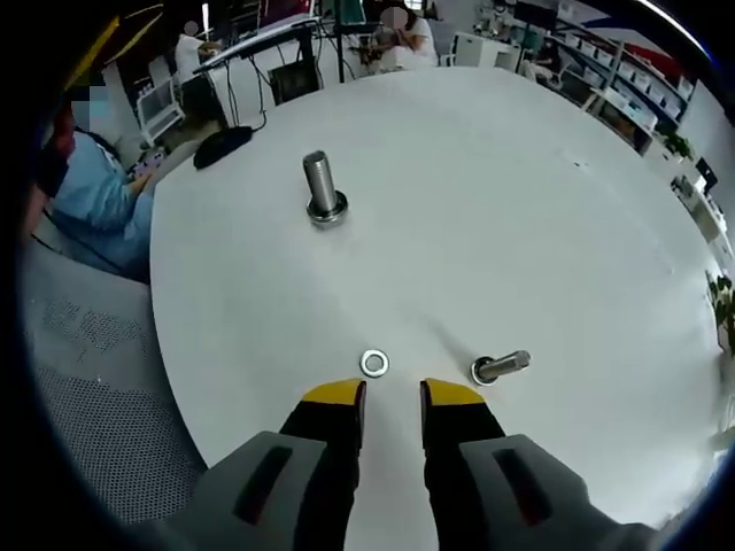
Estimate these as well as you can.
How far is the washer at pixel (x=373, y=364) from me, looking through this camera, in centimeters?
15.3 cm or so.
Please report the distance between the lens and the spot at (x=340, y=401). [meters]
That's 0.087 m.
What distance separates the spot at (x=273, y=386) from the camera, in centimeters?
I'd say 14.4 cm.
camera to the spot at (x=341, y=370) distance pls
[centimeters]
Maybe 15.1 cm.
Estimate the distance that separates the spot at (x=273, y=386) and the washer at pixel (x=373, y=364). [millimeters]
Looks like 73 mm.
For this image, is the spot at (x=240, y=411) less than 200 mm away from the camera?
Yes.
